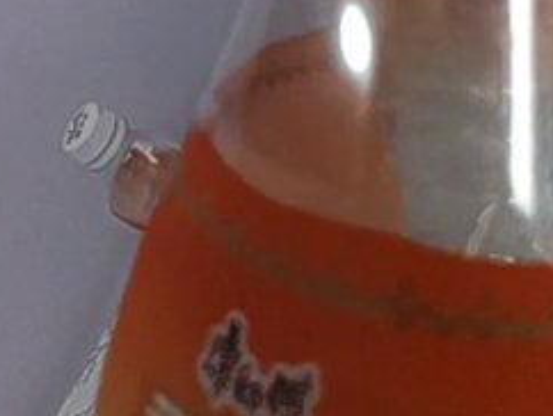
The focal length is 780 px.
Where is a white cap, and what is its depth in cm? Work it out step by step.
Position in the image: (97, 136)
Opposite edges: (80, 164), (111, 113)
Span in the image = √((111 - 80)² + (164 - 113)²) = 60 px
Real span ≈ 3.0 cm
Depth = focal length × real span / span in the image = 780 × 3.0 / 60 = 39.0 cm
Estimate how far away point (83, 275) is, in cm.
63.2
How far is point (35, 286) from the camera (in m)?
0.60
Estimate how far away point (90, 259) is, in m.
0.63
